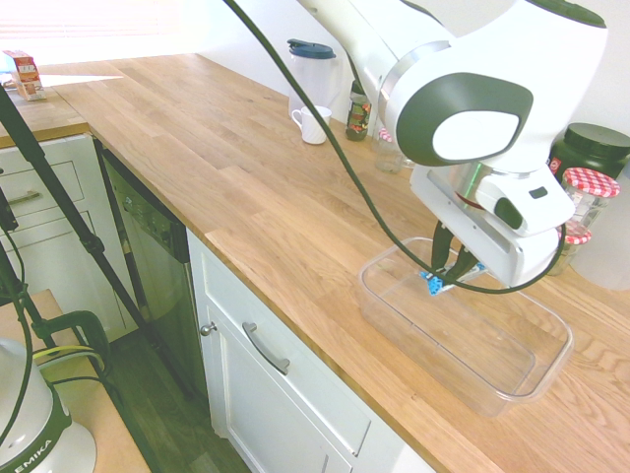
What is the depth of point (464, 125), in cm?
30.2
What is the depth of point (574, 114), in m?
0.34
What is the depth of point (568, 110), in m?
0.33
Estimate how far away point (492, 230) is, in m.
0.42
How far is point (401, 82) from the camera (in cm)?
32.0
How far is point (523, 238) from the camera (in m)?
0.38
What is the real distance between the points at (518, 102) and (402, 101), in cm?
8.8
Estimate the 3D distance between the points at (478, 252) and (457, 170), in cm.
10.5
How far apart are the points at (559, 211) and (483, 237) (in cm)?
8.4
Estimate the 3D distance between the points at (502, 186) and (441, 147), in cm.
10.0
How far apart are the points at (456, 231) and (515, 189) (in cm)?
11.1
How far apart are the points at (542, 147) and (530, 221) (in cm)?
6.8
